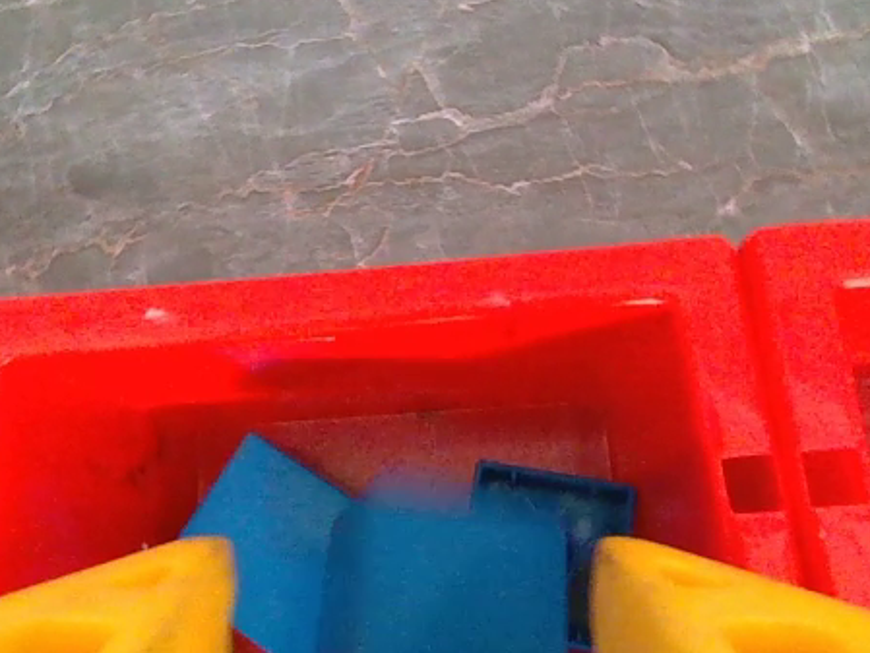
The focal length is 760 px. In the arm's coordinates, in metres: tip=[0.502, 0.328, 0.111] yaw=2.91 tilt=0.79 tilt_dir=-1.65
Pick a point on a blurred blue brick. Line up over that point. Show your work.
Blurred blue brick: at (442, 607)
Going straight down, the gripper lands at: (431, 571)
Offset right in the picture ≈ 0.001 m
Offset up in the picture ≈ -0.005 m
Picture right, in the arm's axes = (cos(yaw), sin(yaw)) = (cos(2.91), sin(2.91)) = (-0.973, 0.230)
Picture up, in the arm's axes = (-sin(yaw), cos(yaw)) = (-0.230, -0.973)
Move = offset right × picture right + offset up × picture up = 0.001 × (-0.973, 0.230) + (-0.005) × (-0.230, -0.973) = (0.000, 0.005) m
Goal = tip + move = (0.502, 0.328) + (0.000, 0.005) = (0.502, 0.333) m
Length of the move = √(0.000² + 0.005²) = 0.005 m
Lined up to begin with (within 0.02 m)? 0.005 < 0.02, so yes
